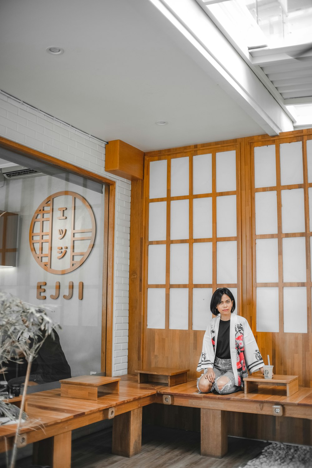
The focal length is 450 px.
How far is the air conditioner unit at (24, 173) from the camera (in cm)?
371.9
